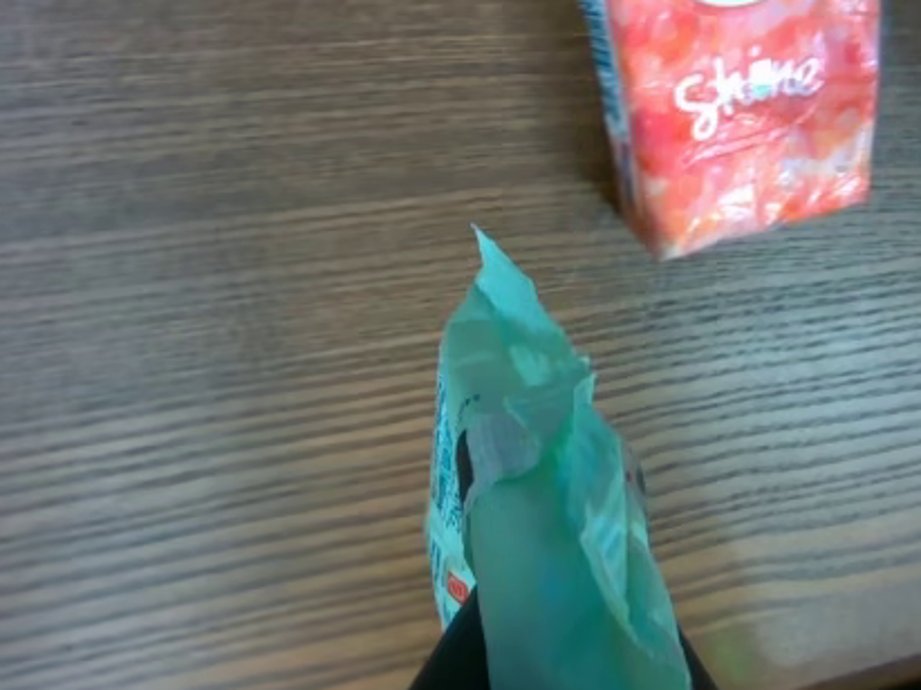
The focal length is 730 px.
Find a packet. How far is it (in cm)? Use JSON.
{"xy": [731, 23], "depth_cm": 13.6}
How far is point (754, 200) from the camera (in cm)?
15.8
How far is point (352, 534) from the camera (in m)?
0.210
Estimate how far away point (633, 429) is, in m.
0.215
